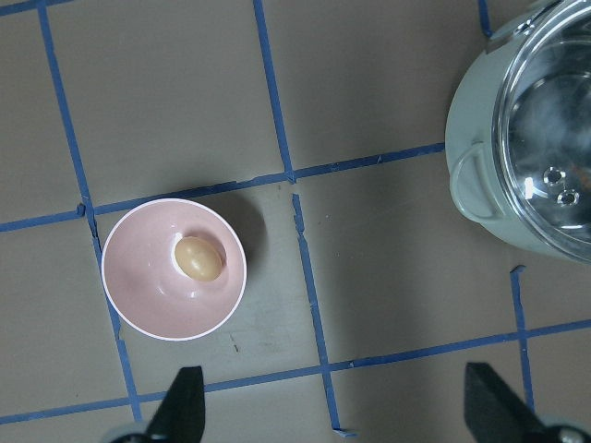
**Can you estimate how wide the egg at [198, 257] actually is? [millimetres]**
57 mm

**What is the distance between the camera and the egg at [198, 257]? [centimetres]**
46.6 cm

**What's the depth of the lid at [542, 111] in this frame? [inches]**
17.4 in

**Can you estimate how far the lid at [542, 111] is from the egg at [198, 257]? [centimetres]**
39.4 cm

